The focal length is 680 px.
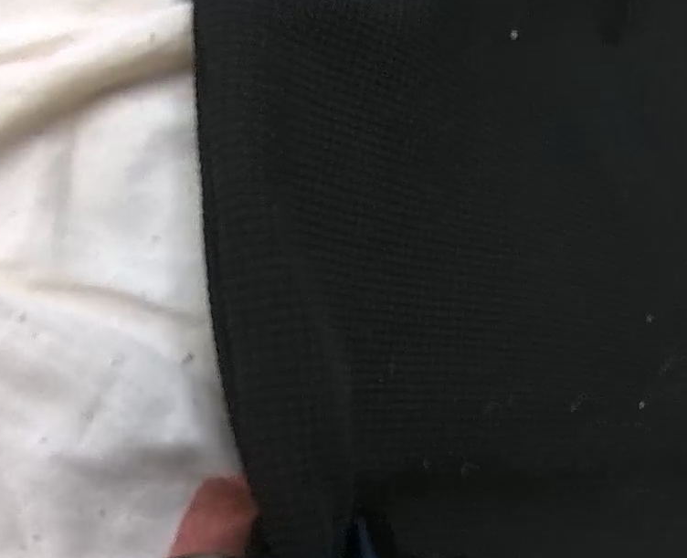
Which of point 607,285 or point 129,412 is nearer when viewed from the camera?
point 129,412

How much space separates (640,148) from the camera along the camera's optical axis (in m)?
0.23

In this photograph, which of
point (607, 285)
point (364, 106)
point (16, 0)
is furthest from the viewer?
point (607, 285)

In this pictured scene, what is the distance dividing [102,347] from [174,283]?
0.074 feet

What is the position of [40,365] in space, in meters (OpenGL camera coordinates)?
(-0.064, -0.017, -0.131)

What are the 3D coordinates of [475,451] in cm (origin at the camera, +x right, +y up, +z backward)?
(3.8, -4.9, -18.5)

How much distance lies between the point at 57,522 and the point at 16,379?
0.03 meters

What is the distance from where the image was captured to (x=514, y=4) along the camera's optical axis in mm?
197

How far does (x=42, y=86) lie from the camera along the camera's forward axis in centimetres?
13.0

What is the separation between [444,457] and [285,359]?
6.5 centimetres

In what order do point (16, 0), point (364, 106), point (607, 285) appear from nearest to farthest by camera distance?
point (16, 0), point (364, 106), point (607, 285)

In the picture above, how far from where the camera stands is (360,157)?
6.26 inches

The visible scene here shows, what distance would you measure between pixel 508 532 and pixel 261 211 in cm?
12.8

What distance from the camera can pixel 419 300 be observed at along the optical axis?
171mm

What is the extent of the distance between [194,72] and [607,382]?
167mm

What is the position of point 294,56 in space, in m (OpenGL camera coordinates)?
(-0.011, 0.051, -0.147)

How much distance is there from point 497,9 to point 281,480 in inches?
5.95

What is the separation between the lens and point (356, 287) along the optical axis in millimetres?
158

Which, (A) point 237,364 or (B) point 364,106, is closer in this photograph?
(A) point 237,364

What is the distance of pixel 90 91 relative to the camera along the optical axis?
0.454 feet

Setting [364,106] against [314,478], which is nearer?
[314,478]

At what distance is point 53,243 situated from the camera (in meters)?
0.13

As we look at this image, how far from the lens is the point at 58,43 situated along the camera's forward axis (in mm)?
133
